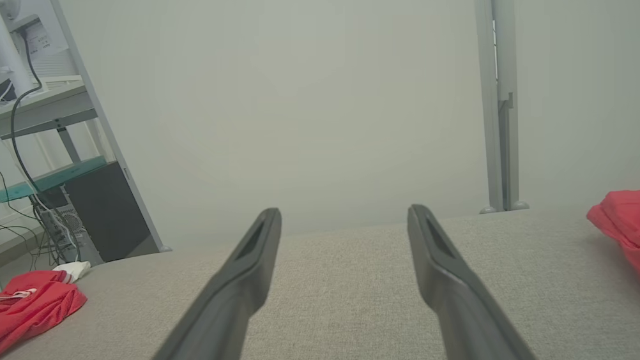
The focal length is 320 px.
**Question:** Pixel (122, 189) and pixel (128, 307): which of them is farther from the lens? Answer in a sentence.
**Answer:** My answer is pixel (122, 189).

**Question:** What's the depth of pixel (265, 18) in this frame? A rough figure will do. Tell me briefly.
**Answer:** Roughly 701 mm from the viewpoint.

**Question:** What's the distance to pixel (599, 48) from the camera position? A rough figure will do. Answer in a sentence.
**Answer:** The camera is 565 mm from pixel (599, 48).

